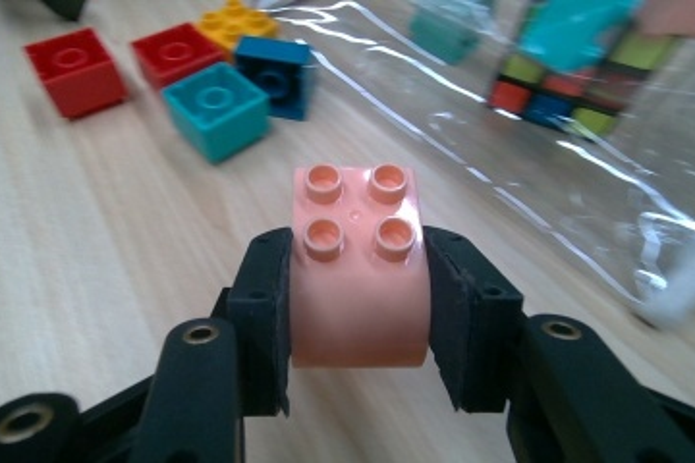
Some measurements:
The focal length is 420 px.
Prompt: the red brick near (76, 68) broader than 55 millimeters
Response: no

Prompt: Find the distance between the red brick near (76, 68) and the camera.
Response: 18.4 centimeters

